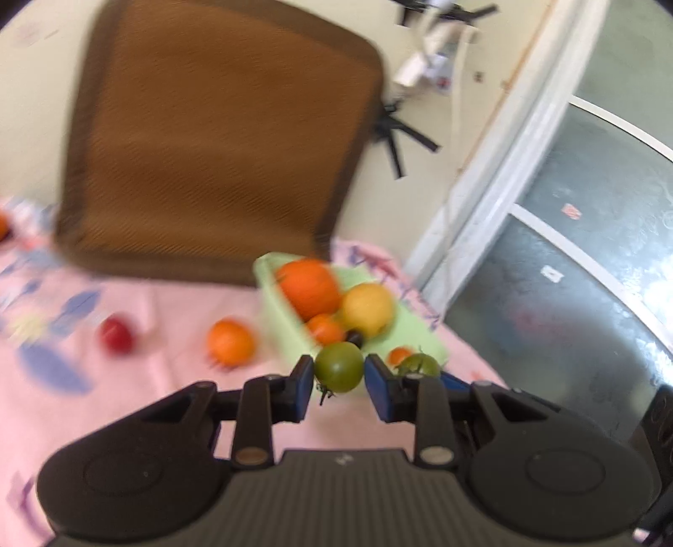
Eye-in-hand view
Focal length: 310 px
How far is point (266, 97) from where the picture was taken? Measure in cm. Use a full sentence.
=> The estimated depth of point (266, 97) from the camera is 29.9 cm.
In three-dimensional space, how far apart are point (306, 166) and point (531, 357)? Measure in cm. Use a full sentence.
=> The distance from point (306, 166) to point (531, 357) is 48.7 cm.
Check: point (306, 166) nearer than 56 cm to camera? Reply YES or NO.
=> YES
